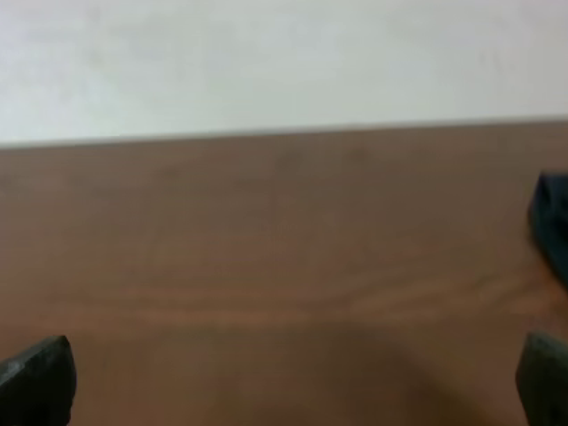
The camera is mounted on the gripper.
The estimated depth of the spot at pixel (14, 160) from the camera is 59.2 centimetres.
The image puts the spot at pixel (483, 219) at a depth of 42.0 centimetres.
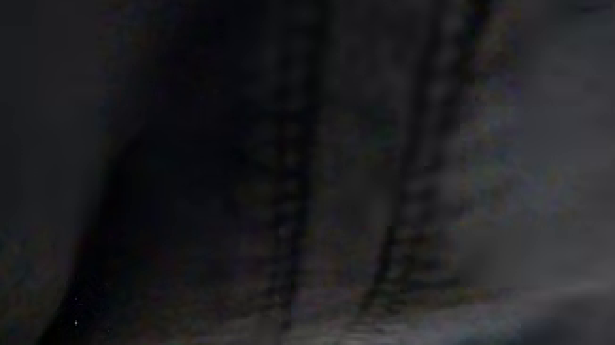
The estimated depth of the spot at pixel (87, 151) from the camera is 10.4 centimetres.
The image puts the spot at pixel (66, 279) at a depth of 10.9 centimetres.
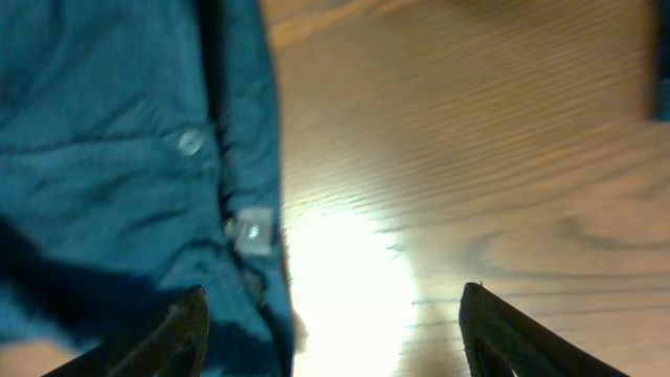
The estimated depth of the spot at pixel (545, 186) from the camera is 24.9 centimetres.
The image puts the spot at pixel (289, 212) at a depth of 28.9 centimetres.
